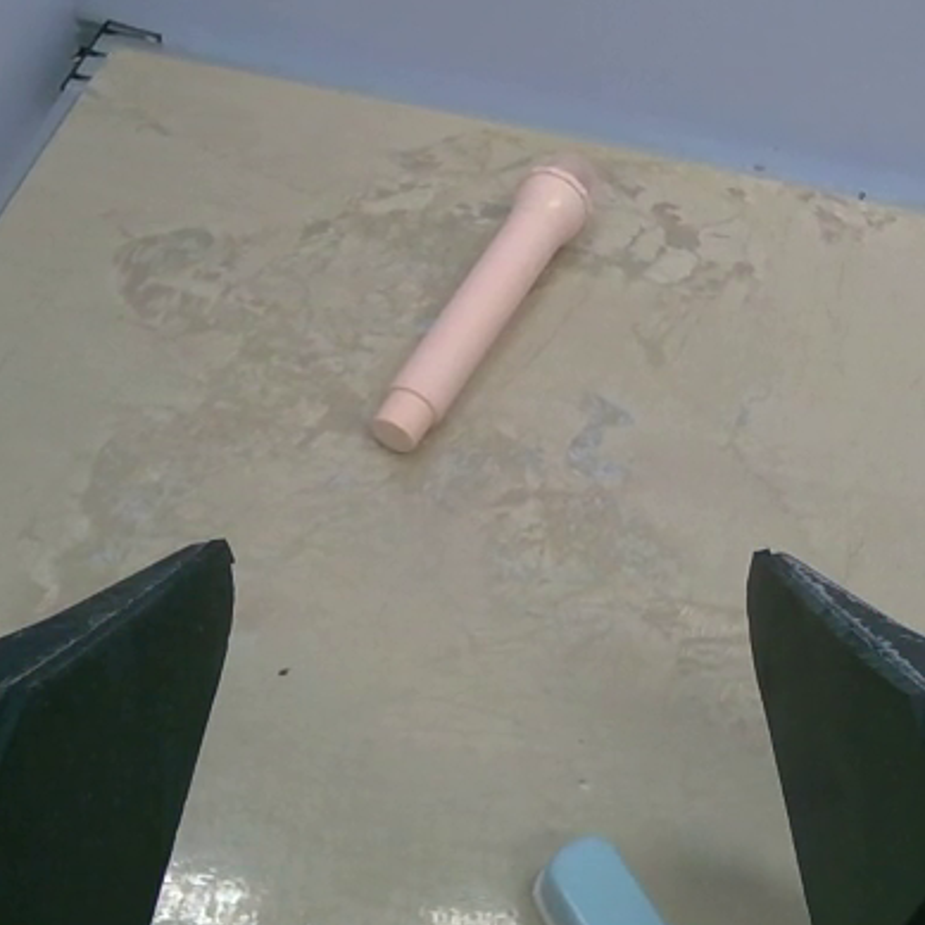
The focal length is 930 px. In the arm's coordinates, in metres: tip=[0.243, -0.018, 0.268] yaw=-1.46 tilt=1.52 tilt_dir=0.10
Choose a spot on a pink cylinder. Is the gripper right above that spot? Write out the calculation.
Pink cylinder: pixel (550, 212)
Spot straight below the gripper: (397, 909)
Offset right in the picture ≈ 0.055 m
Offset up in the picture ≈ 0.365 m
Picture right, in the arm's axes = (cos(yaw), sin(yaw)) = (cos(-1.46), sin(-1.46)) = (0.111, -0.994)
Picture up, in the arm's axes = (-sin(yaw), cos(yaw)) = (0.994, 0.111)
Move = offset right · picture right + offset up · picture up = 0.055 · (0.111, -0.994) + 0.365 · (0.994, 0.111) = (0.369, -0.014) m
Target = tip + move = (0.243, -0.018) + (0.369, -0.014) = (0.612, -0.032) m
Length of the move = √(0.369² + (-0.014)²) = 0.369 m
Lined up (within 0.02 m)? 0.369 ≥ 0.02, so no
